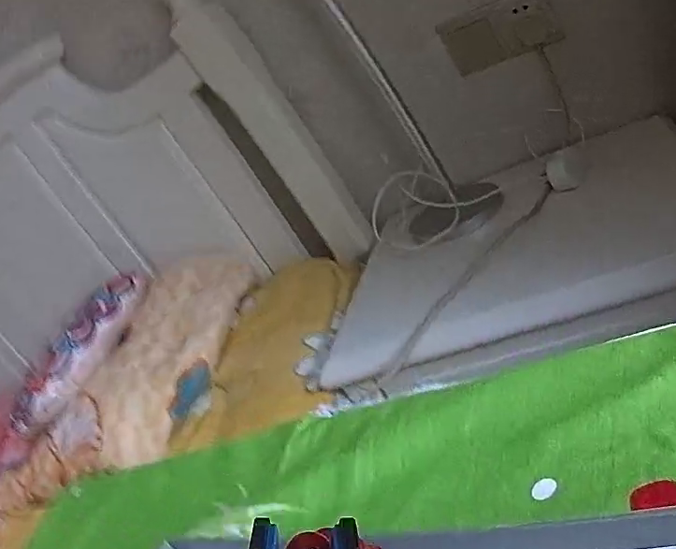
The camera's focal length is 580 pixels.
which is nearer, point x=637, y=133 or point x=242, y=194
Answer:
point x=637, y=133
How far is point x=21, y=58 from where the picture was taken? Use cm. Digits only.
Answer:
92.1
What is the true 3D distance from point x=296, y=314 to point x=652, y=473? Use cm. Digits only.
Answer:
71.1
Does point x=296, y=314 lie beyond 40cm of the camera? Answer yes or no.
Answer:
Yes.
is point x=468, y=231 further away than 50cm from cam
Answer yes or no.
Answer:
Yes.
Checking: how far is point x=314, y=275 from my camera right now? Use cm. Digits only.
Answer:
94.9
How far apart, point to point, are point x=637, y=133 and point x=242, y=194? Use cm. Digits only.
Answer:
65.3
